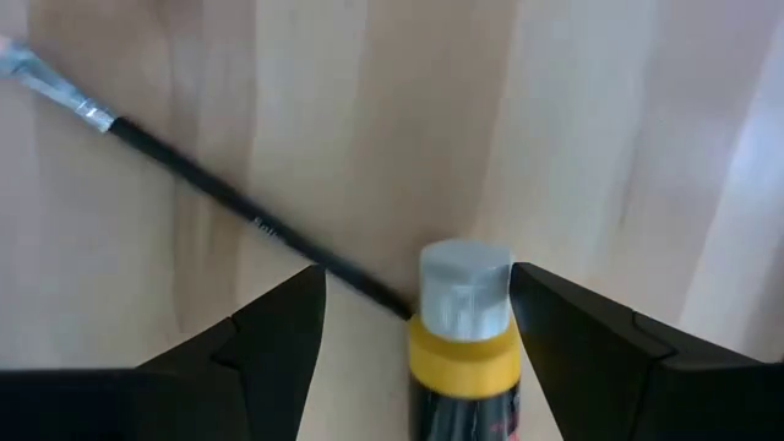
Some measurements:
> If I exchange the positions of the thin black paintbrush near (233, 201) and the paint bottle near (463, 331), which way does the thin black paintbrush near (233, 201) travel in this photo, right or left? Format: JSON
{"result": "right"}
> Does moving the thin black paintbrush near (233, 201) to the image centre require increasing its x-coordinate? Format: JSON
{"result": "yes"}
